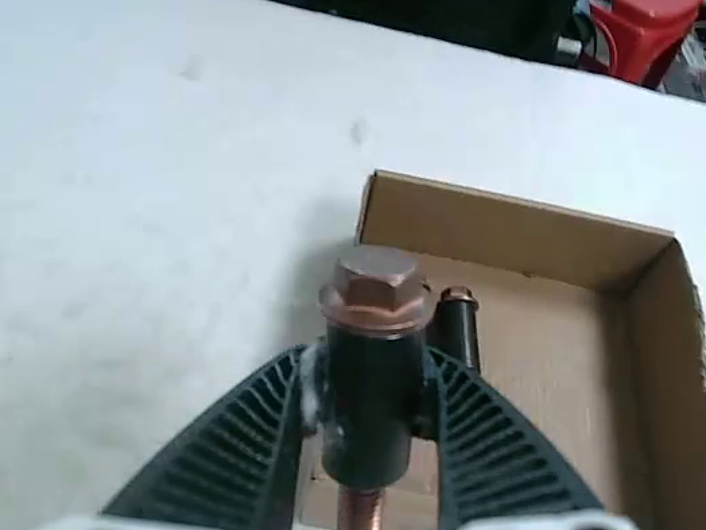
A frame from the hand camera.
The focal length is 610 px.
**Question:** From the camera's point of view, which is nearer: the open brown cardboard box seen at (530, 224) or the point at (426, 402)?
**Answer:** the point at (426, 402)

**Question:** Looking at this photo, what's the depth of the point at (317, 31)?
**Answer:** roughly 449 mm

**Question:** More than 140 mm between the camera and the point at (620, 510)?
**Answer:** yes

